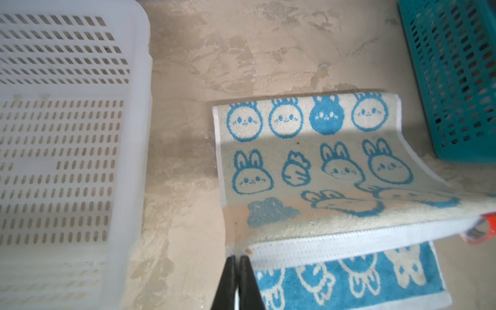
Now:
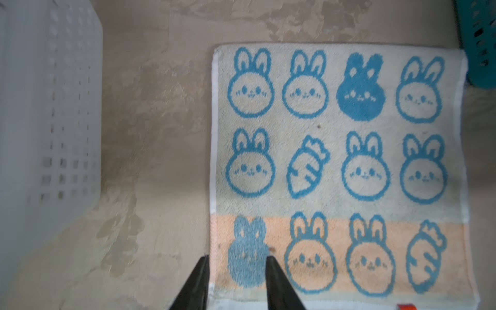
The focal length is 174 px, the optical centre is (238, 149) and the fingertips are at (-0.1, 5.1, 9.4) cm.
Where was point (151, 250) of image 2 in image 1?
[179, 291]
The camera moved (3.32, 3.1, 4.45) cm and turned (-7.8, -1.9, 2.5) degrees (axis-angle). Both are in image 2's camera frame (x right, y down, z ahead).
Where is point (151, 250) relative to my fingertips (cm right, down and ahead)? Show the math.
Match in image 1: (179, 291)
Lens distortion: small
With the camera's turn undone = (179, 291) rotated by (7.8, 1.9, -2.5) degrees = (196, 256)
Shift in x = 196 - 151 = 45 px
Pixels from centre = 196 - 238 = -42 px
Depth = (focal length * move right - pixels from centre * move ahead) / shift = (174 * 3.32 - (-42) * 4.45) / 45 = (577.68 - (-186.9)) / 45 = 764.58 / 45 = 17.0 cm
Right of the camera ~ -8.5 cm
Down from the camera ~ 9.2 cm
Offset = (right, down, depth) - fingertips = (-8.5, 9.2, 17.0) - (-0.1, 5.1, 9.4) = (-8.4, 4.1, 7.6) cm
Would the fingertips close on that exact spot? no
